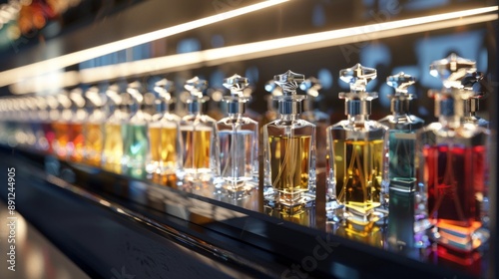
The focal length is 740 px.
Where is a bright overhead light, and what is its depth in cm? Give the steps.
Position in the image: (286, 45)
Edges: (83, 78), (496, 15)
Size in pixels = sqrt((496 - 83)^2 + (78 - 15)^2) = 418 px
Real size: about 48.0 cm
Depth = focal length * real size / size in pixels = 740 * 48.0 / 418 = 85.0 cm
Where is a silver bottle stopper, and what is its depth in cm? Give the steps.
Position in the image: (451, 84)
Edges: (448, 115), (455, 54)
Size in pixels = sqrt((455 - 448)^2 + (115 - 54)^2) = 61 px
Real size: about 4.0 cm
Depth = focal length * real size / size in pixels = 740 * 4.0 / 61 = 48.5 cm
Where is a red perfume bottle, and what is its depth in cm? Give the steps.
Position in the image: (454, 165)
Edges: (450, 56), (456, 251)
Size in pixels = sqrt((456 - 450)^2 + (251 - 56)^2) = 195 px
Real size: about 12.7 cm
Depth = focal length * real size / size in pixels = 740 * 12.7 / 195 = 48.2 cm
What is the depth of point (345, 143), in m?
0.550
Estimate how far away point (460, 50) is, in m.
0.646
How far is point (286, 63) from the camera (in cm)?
83.5
